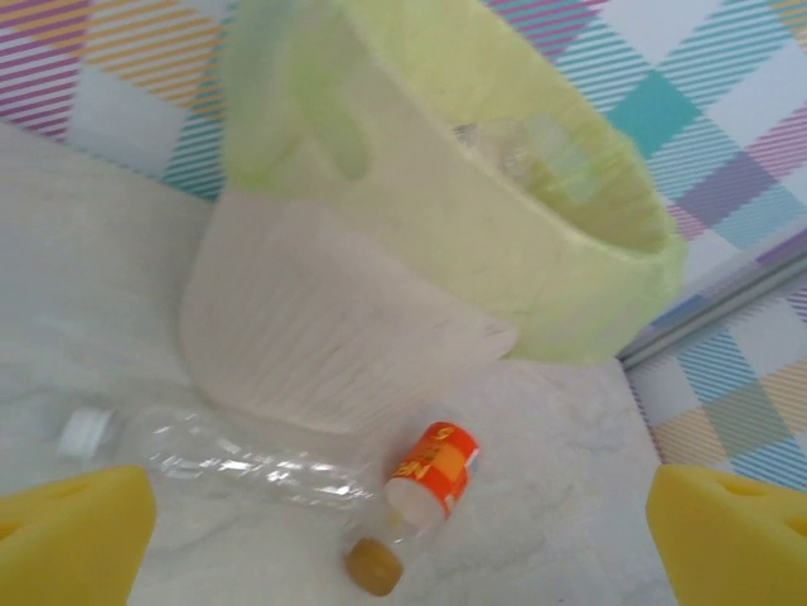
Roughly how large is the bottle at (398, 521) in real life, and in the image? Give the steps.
Actual span ≈ 15.3 cm
Endpoints: (353, 579), (467, 433)
Span in the image = √((467 - 353)² + (579 - 433)²) = 185 px
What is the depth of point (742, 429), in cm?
70.8
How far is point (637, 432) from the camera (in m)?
0.753
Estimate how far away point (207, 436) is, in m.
0.374
